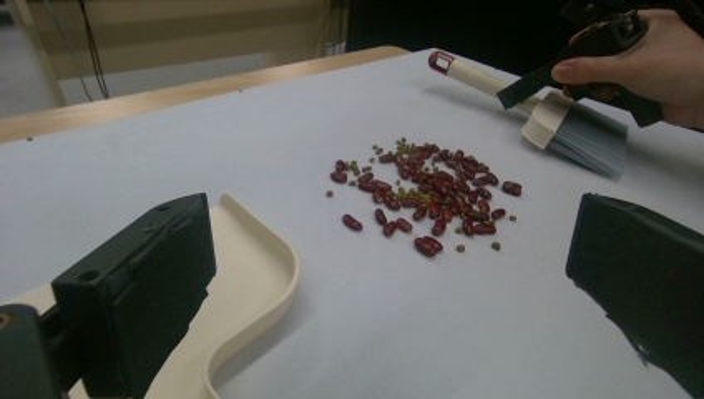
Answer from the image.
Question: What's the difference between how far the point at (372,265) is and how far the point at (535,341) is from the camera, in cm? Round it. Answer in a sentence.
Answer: Relative to the camera, the point at (372,265) is deeper than the point at (535,341) by 3 cm.

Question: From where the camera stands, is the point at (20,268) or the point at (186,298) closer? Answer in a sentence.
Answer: Between the point at (20,268) and the point at (186,298), the one that comes first in depth is the point at (186,298).

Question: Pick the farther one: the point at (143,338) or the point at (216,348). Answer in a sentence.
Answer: Of the pair the point at (143,338) and the point at (216,348), the one farther out is the point at (216,348).

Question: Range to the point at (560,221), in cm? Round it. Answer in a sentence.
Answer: The point at (560,221) has a depth from the camera of 28 cm.

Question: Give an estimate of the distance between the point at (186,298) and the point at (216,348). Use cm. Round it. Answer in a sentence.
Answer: A string stretched from the point at (186,298) to the point at (216,348) would measure 9 cm.

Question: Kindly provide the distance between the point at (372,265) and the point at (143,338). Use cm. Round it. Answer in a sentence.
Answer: The estimated distance from the point at (143,338) to the point at (372,265) is 17 cm.

